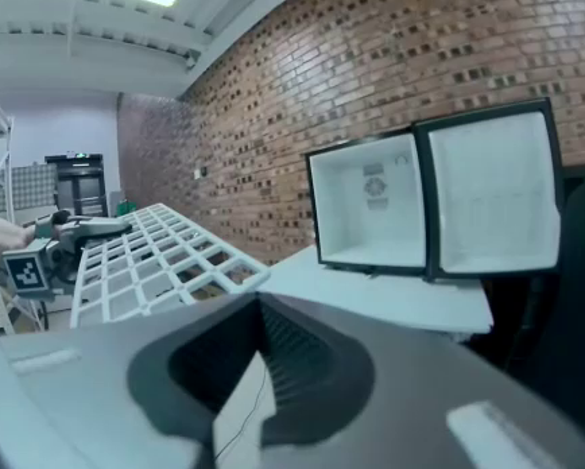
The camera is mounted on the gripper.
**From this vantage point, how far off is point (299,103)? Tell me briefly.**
Point (299,103) sits 105.5 cm from the camera.

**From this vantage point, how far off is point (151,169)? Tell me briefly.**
Point (151,169) sits 274.7 cm from the camera.

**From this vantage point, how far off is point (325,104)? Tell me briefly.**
Point (325,104) sits 97.7 cm from the camera.

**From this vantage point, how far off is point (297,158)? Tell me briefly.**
Point (297,158) sits 117.0 cm from the camera.

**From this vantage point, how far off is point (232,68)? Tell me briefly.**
Point (232,68) sits 127.6 cm from the camera.

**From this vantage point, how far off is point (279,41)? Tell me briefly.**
Point (279,41) sits 98.8 cm from the camera.

